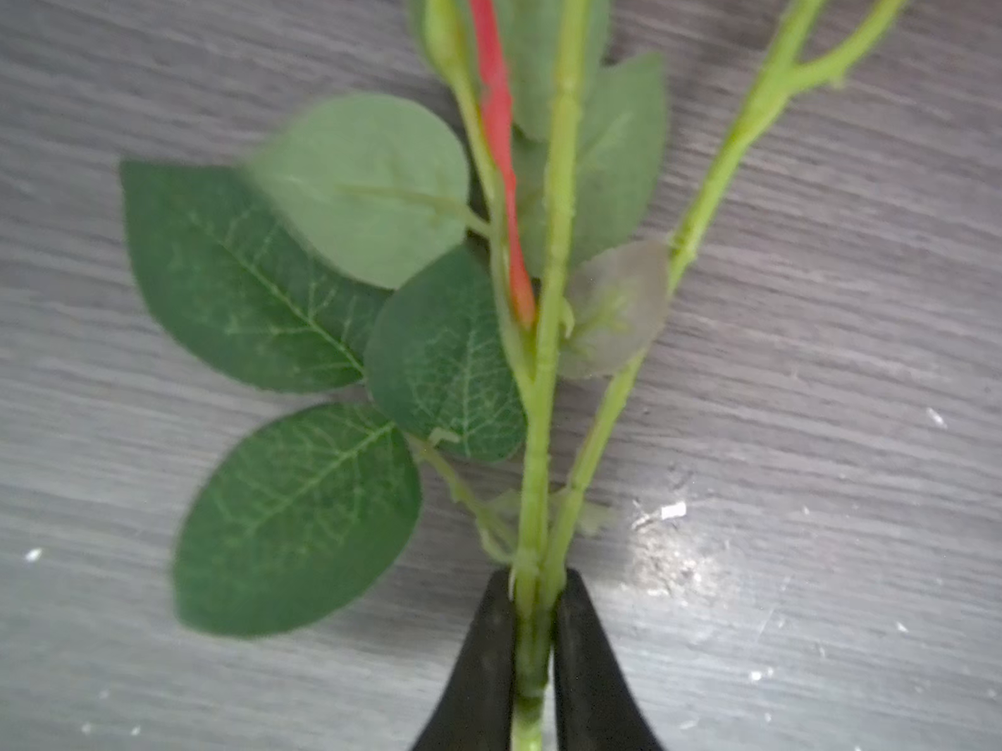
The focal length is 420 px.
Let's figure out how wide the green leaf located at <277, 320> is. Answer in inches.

1.2 inches

